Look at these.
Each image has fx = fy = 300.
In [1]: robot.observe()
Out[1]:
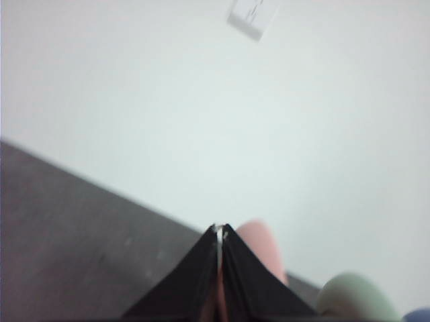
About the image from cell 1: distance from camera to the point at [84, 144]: 696 mm
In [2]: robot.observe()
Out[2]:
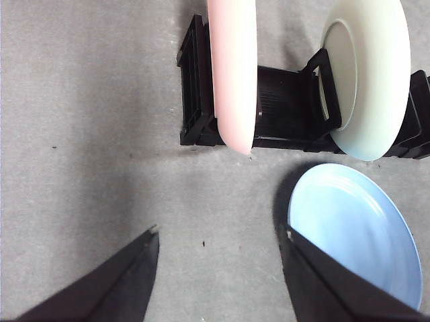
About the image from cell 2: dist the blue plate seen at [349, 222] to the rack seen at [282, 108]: 177 mm
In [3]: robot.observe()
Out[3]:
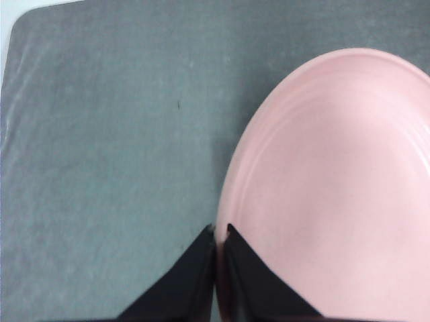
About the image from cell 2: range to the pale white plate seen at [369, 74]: 271 mm
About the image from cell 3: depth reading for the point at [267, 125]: 159 mm
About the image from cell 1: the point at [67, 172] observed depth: 715 mm
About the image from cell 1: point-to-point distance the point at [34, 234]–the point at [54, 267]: 75 mm
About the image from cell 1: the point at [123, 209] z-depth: 693 mm
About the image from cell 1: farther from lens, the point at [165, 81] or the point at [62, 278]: The point at [165, 81]
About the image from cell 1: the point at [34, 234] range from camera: 443 mm
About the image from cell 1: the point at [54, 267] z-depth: 400 mm
